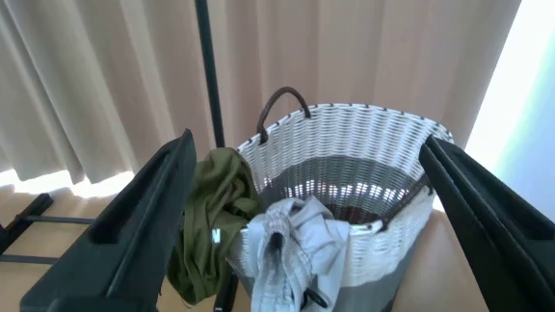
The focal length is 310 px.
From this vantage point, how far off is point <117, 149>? ~103.4 cm
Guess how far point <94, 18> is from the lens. ~79.7 cm
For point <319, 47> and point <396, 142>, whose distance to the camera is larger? point <319, 47>
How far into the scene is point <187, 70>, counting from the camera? ~88.8 cm
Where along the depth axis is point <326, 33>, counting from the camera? ~84.6 cm
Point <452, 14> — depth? ~77.6 cm
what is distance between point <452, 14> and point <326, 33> ~32.0 cm
